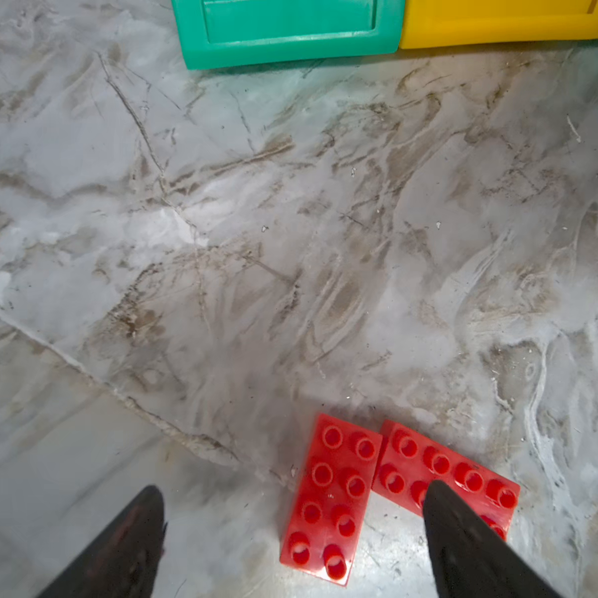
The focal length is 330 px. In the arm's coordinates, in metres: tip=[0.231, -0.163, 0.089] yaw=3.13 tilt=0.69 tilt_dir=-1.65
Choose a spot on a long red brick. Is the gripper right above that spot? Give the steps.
Long red brick: pixel (330, 499)
Going straight down, the gripper lands at: (284, 450)
Error right in the image ≈ 0.020 m
Error up in the image ≈ -0.017 m
Image right, in the arm's axes = (cos(yaw), sin(yaw)) = (cos(3.13), sin(3.13)) = (-1.000, 0.012)
Image up, in the arm's axes = (-sin(yaw), cos(yaw)) = (-0.012, -1.000)
Move = error right × image right + error up × image up = 0.020 × (-1.000, 0.012) + (-0.017) × (-0.012, -1.000) = (-0.020, 0.017) m
Target = tip + move = (0.231, -0.163) + (-0.020, 0.017) = (0.211, -0.146) m
Length of the move = √((-0.020)² + 0.017²) = 0.026 m
Lined up (within 0.02 m)? 0.026 ≥ 0.02, so no
